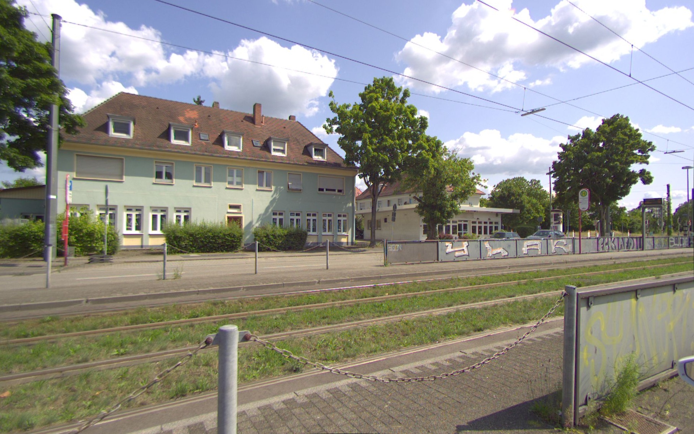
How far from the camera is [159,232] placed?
2325cm

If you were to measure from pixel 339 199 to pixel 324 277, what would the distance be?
20.5m

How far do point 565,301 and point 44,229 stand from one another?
20.0m

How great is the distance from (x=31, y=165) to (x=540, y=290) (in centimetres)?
2176

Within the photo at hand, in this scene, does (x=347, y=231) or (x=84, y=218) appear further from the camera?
(x=347, y=231)

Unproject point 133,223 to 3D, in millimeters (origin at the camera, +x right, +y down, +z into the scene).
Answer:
(-13714, 220, 22618)

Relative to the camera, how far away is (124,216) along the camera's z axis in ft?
73.5

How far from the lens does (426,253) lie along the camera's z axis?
1408 centimetres

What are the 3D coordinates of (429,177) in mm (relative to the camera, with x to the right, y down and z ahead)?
(6910, -3489, 30738)

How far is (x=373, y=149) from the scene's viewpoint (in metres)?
23.9

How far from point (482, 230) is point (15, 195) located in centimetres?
4380

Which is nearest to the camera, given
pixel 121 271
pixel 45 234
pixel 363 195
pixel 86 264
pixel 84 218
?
pixel 121 271

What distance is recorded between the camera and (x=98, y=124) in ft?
75.3

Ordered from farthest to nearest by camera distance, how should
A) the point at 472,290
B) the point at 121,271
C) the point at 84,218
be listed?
the point at 84,218 → the point at 121,271 → the point at 472,290

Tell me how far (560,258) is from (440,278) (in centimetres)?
821

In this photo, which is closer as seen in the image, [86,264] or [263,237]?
[86,264]

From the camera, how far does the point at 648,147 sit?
38767 mm

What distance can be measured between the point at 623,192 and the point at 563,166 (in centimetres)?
630

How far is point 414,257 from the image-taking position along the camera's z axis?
13722 millimetres

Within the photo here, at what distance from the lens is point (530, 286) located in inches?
355

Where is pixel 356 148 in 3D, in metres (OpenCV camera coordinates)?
(0.46, -4.59, 23.77)

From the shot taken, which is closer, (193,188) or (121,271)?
(121,271)

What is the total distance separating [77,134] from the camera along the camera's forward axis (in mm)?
21145
